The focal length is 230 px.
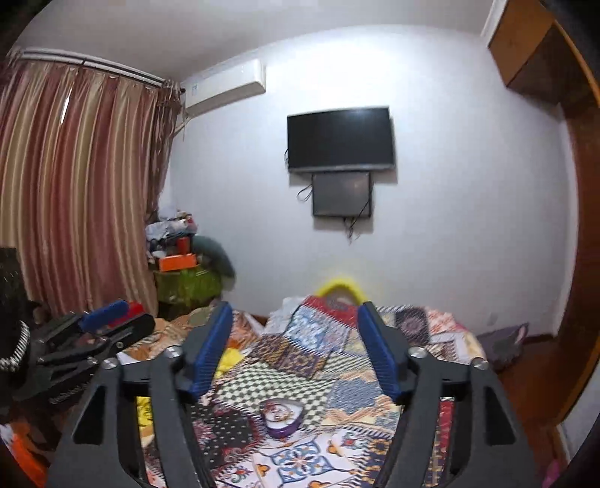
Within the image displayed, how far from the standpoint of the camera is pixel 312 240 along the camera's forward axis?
64.00 inches

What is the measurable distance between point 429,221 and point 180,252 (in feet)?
5.668

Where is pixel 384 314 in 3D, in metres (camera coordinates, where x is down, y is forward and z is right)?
(0.282, 0.908, 0.396)

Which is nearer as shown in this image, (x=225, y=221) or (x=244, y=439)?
(x=244, y=439)

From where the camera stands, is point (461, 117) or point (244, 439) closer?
point (244, 439)

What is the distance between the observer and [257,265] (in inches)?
71.70

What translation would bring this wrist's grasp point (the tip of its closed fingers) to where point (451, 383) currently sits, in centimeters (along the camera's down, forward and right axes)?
(1.8, -6.5, 6.3)

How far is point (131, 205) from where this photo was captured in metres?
1.583

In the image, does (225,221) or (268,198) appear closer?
(268,198)

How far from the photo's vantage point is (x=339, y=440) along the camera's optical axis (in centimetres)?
29.9

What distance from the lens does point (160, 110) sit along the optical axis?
171.2 centimetres

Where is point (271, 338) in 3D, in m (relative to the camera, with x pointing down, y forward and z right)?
(0.311, 0.753, -0.071)

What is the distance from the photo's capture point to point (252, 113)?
164.5cm

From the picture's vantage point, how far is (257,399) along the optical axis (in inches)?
18.00

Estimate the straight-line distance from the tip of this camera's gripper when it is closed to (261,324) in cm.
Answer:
108.5

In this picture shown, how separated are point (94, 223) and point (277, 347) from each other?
1.672m

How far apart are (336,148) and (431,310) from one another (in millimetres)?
1114

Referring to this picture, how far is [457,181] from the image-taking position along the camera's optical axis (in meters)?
1.180

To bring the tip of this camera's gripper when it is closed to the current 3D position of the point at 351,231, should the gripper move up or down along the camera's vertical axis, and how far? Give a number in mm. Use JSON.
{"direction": "up", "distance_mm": 152}

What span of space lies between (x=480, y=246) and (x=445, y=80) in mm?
1204

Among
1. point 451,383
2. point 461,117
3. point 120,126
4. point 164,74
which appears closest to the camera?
point 451,383

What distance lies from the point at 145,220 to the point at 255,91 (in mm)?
1485

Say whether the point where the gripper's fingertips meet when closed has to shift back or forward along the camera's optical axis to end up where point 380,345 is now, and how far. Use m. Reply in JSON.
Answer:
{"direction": "back", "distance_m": 0.037}

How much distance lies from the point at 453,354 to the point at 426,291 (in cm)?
89.9

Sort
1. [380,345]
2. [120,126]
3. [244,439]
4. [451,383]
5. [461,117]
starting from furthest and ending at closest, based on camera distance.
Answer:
1. [120,126]
2. [461,117]
3. [244,439]
4. [380,345]
5. [451,383]

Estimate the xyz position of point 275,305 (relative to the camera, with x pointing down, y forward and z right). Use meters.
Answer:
(0.453, 1.816, -0.139)

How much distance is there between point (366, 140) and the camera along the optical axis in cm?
131.3
